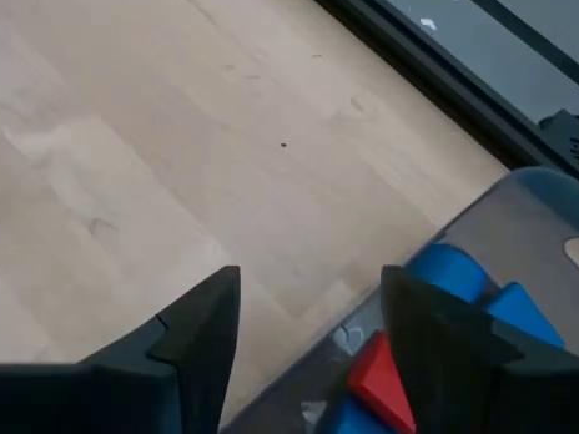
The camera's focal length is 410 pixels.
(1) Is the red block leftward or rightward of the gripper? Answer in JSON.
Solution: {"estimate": "right"}
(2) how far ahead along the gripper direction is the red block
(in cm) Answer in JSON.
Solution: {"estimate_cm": 3.8}
